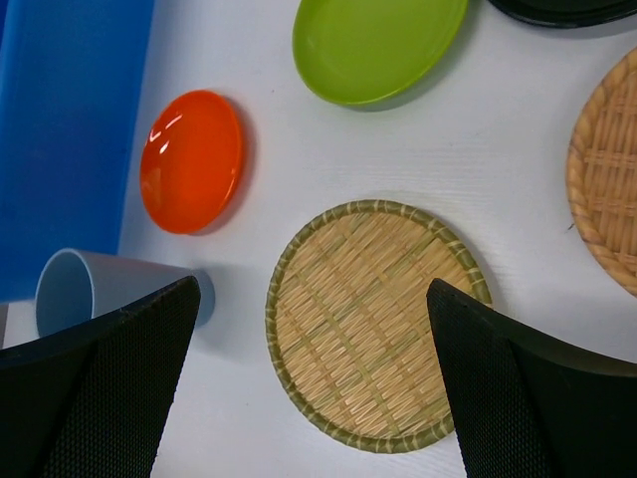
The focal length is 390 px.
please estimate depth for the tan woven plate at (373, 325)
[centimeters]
The tan woven plate at (373, 325) sits about 29.1 cm away.
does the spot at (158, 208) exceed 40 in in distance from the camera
no
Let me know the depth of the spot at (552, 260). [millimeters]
Approximately 243 mm.
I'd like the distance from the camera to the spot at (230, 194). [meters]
Approximately 0.371 m.
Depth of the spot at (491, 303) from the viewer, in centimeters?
24.0 cm.
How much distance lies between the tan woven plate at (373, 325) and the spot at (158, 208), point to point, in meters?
~0.272 m
